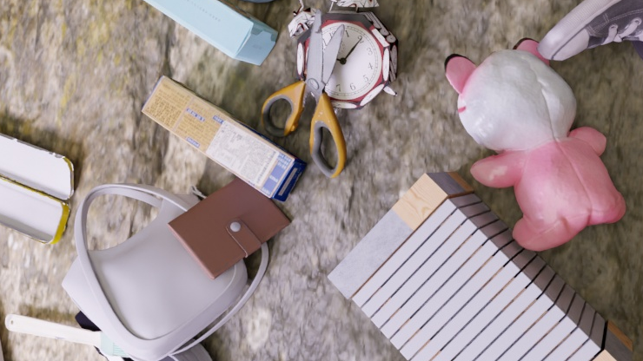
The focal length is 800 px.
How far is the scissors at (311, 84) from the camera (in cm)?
88.9
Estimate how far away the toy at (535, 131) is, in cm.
80.3
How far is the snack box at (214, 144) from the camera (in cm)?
96.4
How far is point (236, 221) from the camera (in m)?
0.927
